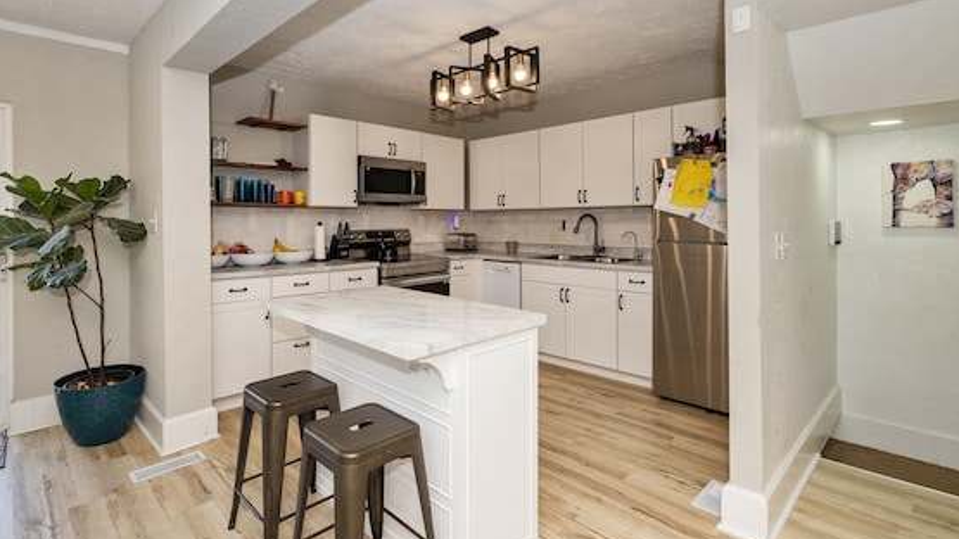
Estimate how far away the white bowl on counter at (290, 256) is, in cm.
388.3
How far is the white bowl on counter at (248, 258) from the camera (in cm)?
363.3
